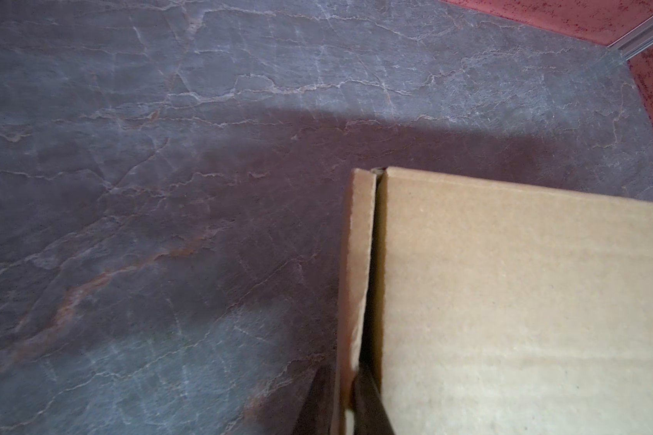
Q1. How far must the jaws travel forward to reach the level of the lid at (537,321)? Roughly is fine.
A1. About 2 centimetres

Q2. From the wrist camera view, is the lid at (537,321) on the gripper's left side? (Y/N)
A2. N

